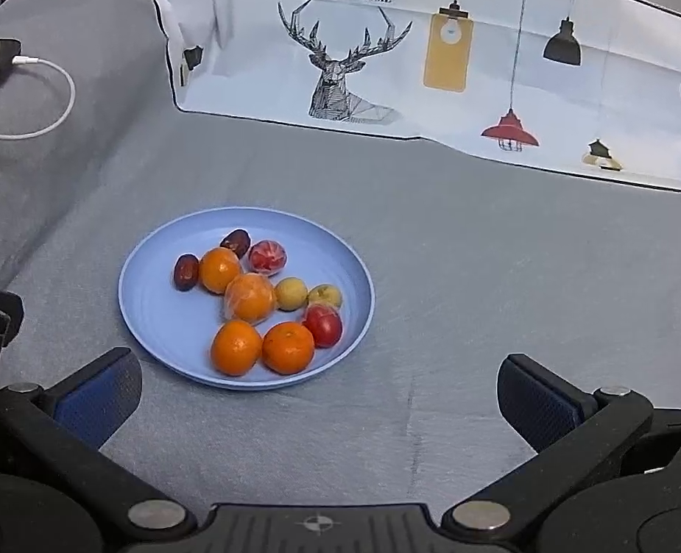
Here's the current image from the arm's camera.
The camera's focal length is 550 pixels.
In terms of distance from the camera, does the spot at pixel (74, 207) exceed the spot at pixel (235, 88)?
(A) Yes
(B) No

(B)

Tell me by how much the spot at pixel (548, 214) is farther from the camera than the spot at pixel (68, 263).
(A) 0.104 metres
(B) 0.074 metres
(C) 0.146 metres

(C)

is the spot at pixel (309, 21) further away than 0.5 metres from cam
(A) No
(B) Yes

(B)

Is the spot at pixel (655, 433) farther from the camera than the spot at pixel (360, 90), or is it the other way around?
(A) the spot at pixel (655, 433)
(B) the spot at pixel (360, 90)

(B)

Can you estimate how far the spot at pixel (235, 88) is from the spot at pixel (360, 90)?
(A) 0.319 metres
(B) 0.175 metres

(B)

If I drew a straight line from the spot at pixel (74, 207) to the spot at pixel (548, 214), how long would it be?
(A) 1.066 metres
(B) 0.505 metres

(B)

